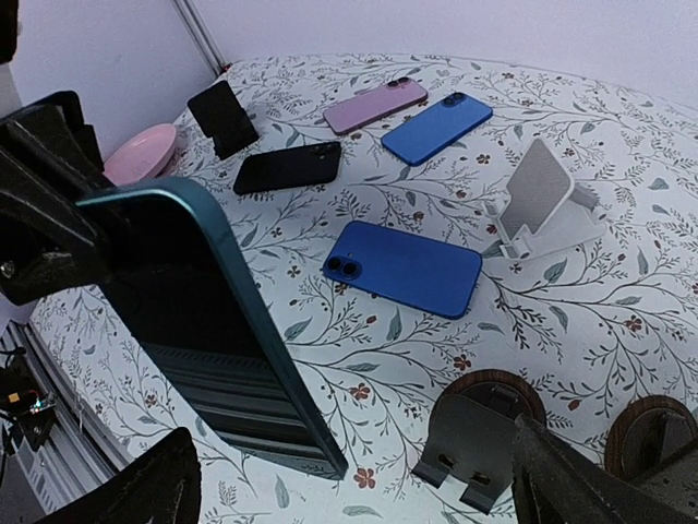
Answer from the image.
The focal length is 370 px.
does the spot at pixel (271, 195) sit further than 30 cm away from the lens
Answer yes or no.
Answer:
yes
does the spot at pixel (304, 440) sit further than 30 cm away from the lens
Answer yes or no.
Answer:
no
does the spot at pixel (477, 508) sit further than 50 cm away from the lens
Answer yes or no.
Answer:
no
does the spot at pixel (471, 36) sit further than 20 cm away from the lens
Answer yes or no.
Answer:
yes
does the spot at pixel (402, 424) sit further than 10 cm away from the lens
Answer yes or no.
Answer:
yes
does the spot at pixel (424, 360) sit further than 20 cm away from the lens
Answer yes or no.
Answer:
yes
